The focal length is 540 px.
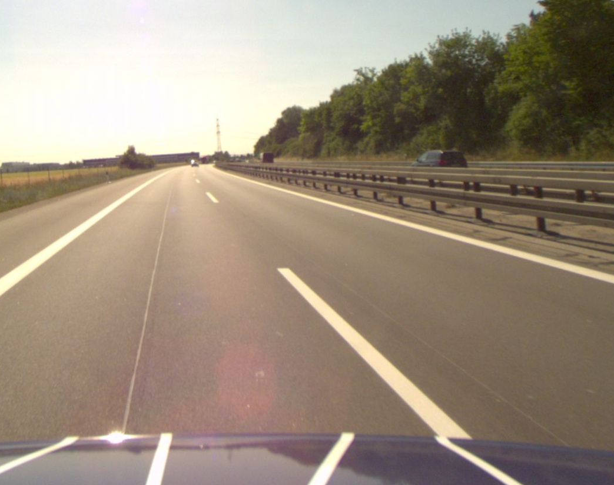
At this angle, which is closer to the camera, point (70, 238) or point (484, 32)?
point (70, 238)

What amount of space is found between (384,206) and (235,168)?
47.3 meters

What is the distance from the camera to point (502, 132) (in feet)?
150

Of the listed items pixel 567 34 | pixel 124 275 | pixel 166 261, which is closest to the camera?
pixel 124 275

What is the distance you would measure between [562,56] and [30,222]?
33473 millimetres

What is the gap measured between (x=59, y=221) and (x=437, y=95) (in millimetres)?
44284

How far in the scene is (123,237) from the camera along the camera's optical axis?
11.2 meters

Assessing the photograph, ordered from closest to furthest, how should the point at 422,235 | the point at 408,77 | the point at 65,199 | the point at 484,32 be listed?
the point at 422,235, the point at 65,199, the point at 484,32, the point at 408,77

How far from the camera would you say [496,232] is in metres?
12.1

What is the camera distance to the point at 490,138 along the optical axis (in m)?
47.6

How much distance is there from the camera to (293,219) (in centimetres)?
1451

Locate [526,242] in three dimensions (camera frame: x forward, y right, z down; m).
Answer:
(10.88, 3.61, -0.10)

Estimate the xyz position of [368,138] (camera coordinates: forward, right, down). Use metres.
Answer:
(75.92, 7.29, -14.23)

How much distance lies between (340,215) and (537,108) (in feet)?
99.7

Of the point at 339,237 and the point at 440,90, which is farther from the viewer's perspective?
the point at 440,90

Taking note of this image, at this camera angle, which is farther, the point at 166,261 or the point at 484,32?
the point at 484,32

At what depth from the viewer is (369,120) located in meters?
70.0

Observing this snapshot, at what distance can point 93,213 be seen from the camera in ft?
53.0

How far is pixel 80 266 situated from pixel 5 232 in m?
5.28

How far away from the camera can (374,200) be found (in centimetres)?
1971

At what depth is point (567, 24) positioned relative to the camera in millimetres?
36029

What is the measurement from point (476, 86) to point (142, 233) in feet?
144

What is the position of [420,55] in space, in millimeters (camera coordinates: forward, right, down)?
(59947, 11281, -20116)
